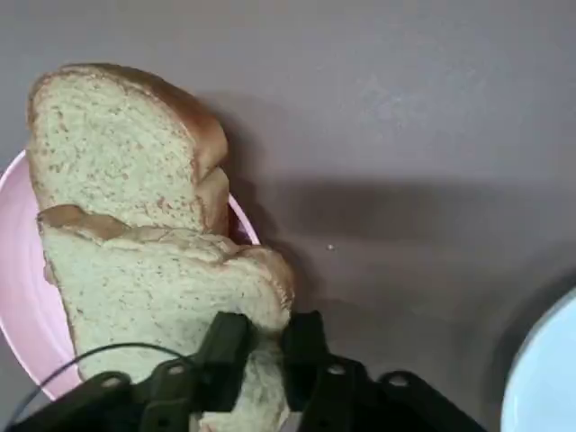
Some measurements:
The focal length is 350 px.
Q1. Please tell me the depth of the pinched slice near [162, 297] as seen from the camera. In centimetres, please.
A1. 15.7 cm

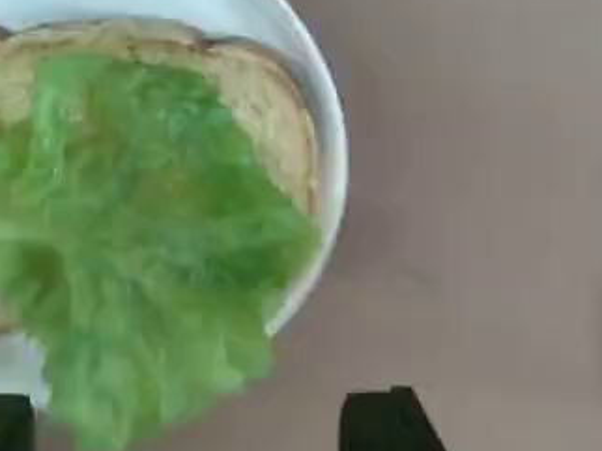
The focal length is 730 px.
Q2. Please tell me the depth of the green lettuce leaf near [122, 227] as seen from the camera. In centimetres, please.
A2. 21.8 cm

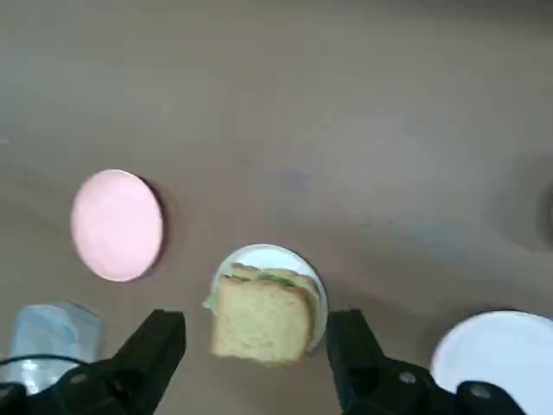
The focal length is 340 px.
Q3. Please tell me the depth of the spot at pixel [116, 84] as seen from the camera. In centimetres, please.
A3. 61.1 cm

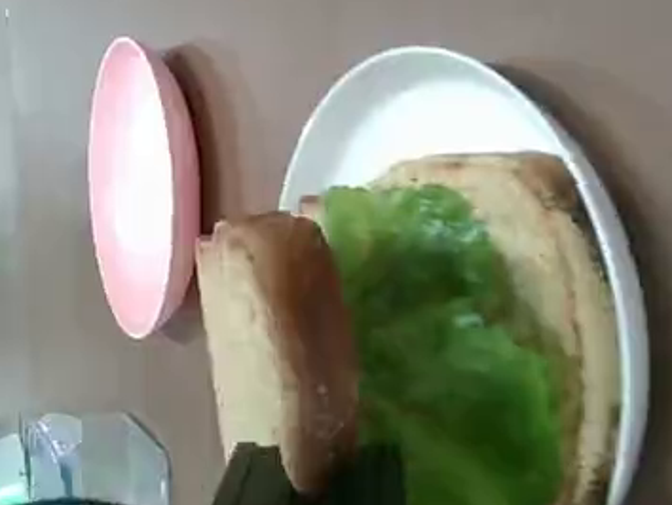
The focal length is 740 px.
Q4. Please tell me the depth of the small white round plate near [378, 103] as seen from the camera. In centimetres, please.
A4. 26.2 cm

